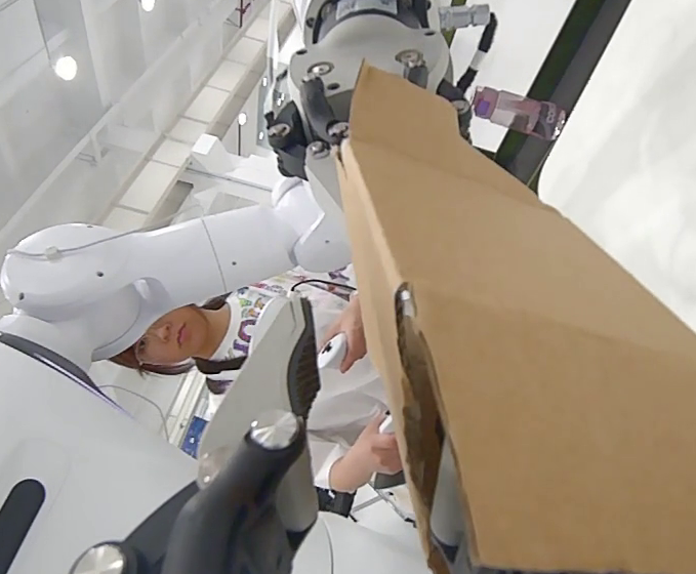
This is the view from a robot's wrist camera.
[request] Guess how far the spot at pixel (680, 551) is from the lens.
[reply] 6.5 centimeters
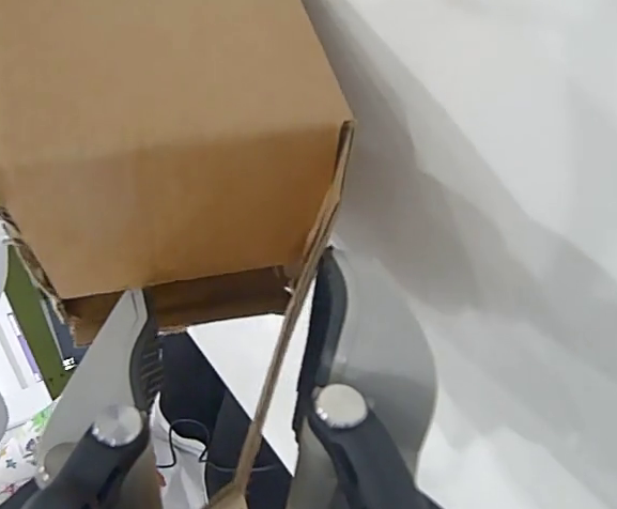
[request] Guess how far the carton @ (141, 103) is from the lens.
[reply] 10.2 centimeters
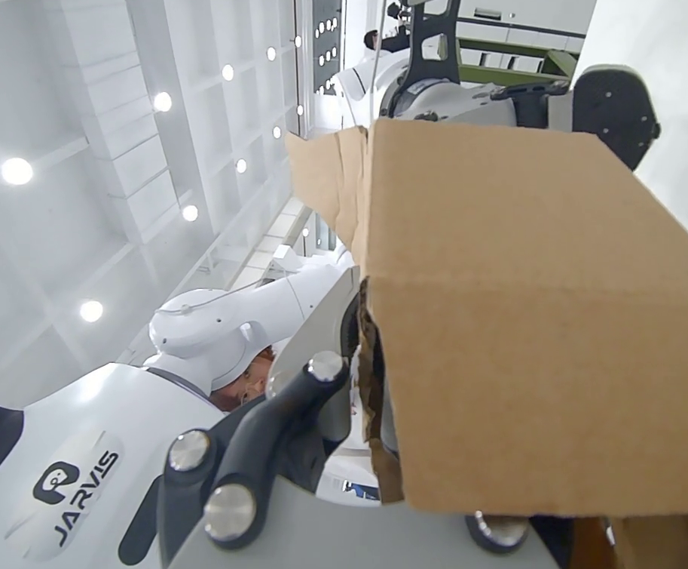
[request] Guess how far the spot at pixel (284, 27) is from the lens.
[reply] 586.1 centimeters
